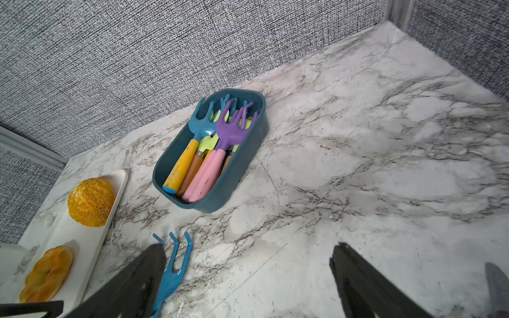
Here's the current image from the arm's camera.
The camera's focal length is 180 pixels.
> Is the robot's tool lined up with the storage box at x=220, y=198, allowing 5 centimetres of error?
nope
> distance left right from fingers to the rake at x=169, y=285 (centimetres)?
left 12.7
